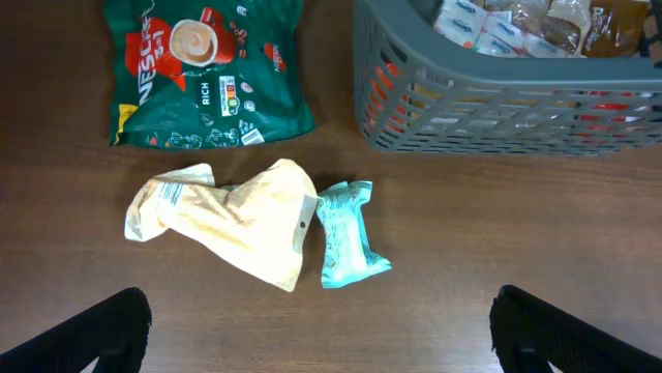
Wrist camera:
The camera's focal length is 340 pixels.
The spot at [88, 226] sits 39.3 cm from the camera.
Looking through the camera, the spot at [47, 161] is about 40.4 cm away.
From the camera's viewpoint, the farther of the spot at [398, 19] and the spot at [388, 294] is the spot at [388, 294].
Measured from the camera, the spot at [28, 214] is 38.9 cm away.
